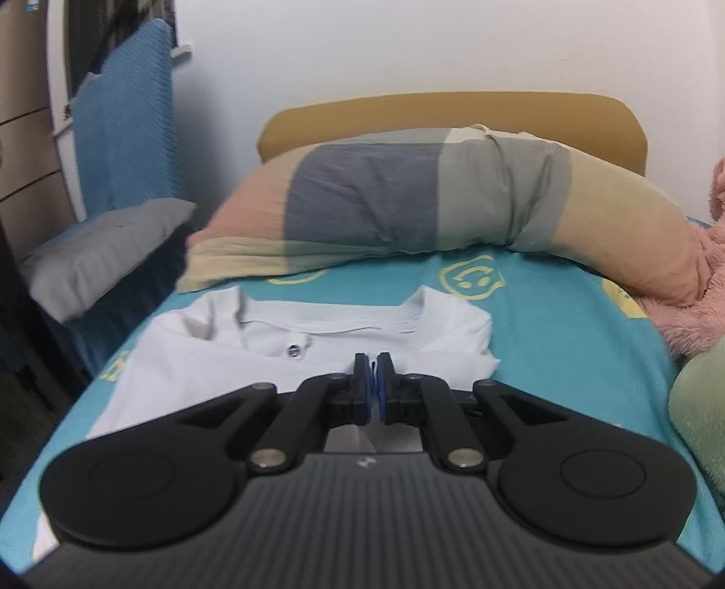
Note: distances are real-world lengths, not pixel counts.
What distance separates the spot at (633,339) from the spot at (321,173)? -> 36 cm.
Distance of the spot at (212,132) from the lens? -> 83 cm.
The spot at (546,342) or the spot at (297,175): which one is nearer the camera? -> The spot at (546,342).
